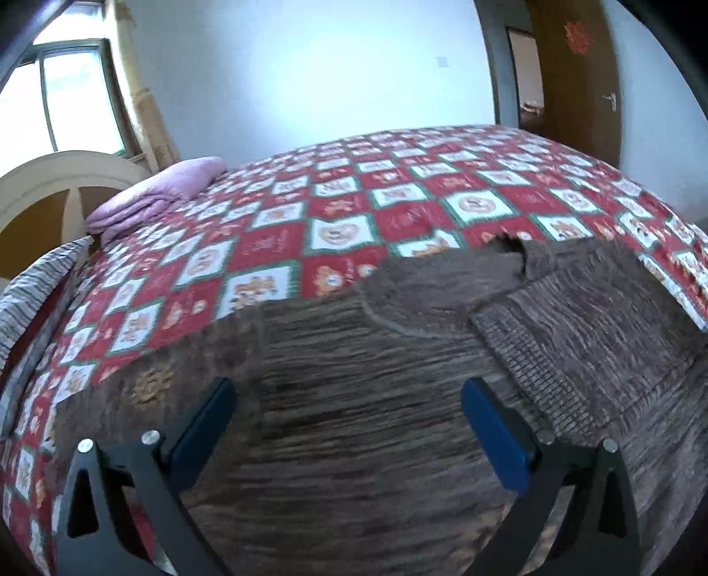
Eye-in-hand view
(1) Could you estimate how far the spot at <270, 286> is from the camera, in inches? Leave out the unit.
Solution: 10.8
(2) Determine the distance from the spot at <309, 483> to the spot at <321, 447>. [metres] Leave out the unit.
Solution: 0.022
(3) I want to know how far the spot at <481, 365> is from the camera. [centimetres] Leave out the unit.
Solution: 15.4
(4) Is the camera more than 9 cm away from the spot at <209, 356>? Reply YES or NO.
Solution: YES.
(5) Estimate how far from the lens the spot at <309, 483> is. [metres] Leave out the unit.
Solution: 0.121
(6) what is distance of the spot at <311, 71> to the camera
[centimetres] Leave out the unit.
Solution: 137.6
